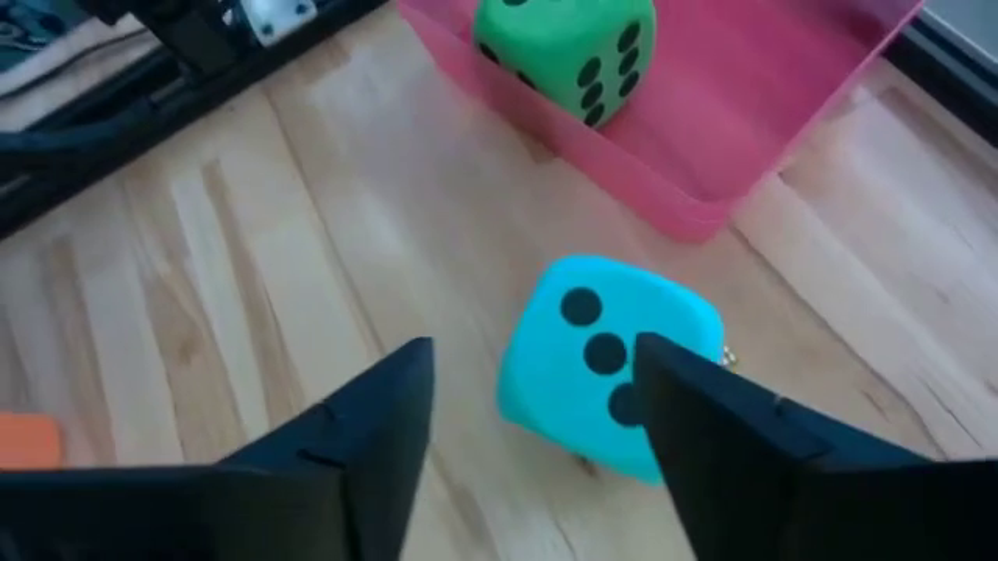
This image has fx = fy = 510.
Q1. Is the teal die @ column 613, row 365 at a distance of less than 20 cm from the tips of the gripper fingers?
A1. Yes

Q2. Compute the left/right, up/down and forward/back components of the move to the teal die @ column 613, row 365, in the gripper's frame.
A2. Right: 3.6 cm, down: 4.8 cm, forward: 8.0 cm

